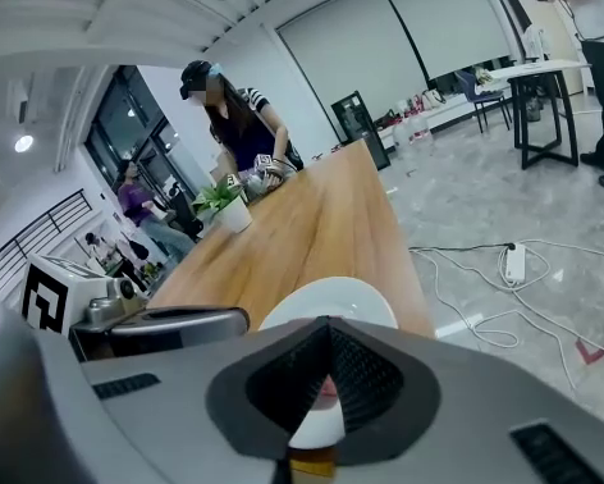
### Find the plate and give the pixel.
(329,293)

